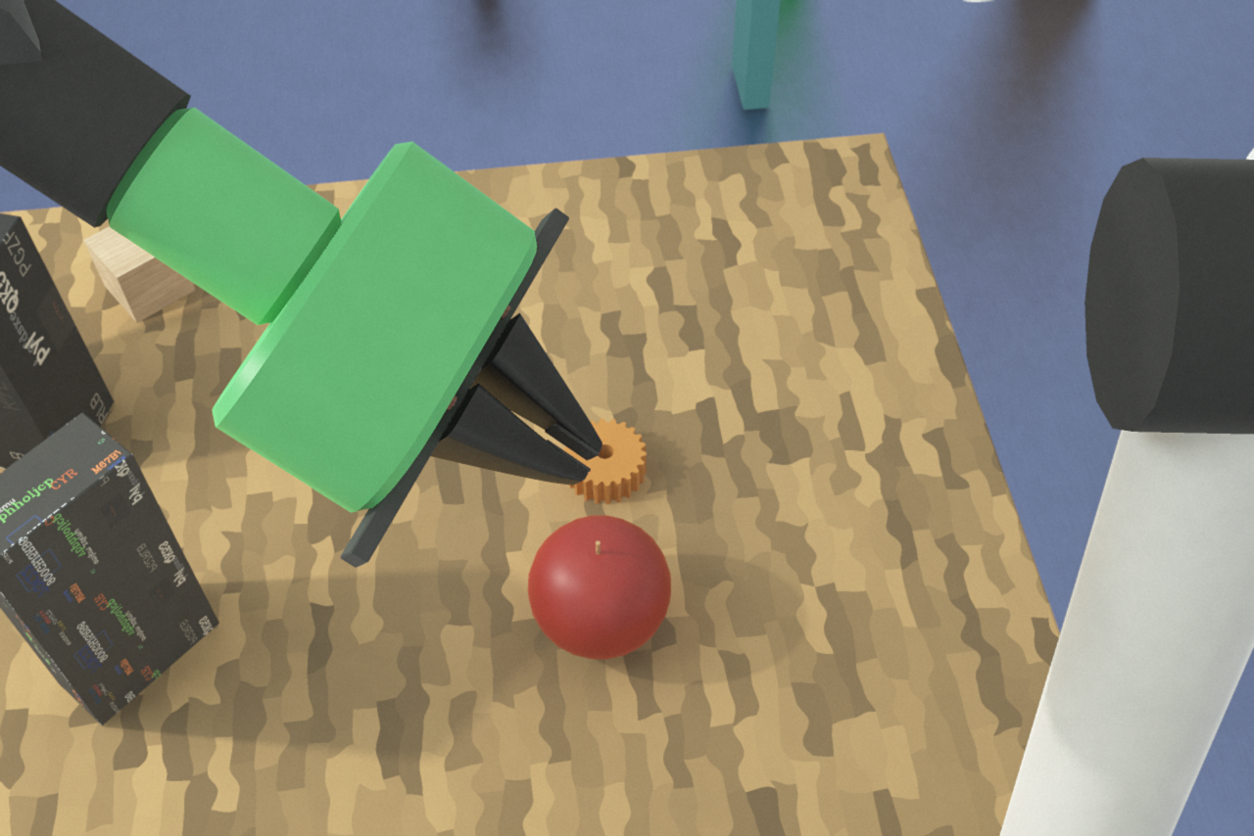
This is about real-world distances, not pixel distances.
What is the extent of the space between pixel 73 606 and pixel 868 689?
432mm

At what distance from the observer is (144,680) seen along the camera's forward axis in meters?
0.778

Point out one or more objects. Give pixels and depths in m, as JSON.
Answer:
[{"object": "block", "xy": [135, 275], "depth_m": 0.921}, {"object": "gear", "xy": [613, 464], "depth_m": 0.849}]

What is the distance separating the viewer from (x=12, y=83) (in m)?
0.356

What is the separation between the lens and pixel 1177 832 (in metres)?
1.525

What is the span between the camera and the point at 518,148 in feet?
7.216

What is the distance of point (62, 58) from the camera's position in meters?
0.360

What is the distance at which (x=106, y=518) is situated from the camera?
678 mm

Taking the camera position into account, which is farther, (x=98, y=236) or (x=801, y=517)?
(x=98, y=236)

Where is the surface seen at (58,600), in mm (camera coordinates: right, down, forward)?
(-284, 91, 682)

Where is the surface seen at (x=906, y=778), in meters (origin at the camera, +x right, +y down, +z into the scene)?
(0.153, 0.198, 0.749)

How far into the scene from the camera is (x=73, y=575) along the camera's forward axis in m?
0.681

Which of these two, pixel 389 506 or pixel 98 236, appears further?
pixel 98 236

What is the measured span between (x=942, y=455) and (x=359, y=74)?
1.688 m

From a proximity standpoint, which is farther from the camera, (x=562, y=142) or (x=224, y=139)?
(x=562, y=142)

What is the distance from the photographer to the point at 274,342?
1.207ft

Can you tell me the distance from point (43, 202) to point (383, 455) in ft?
6.488

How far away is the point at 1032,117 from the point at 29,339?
181.4cm
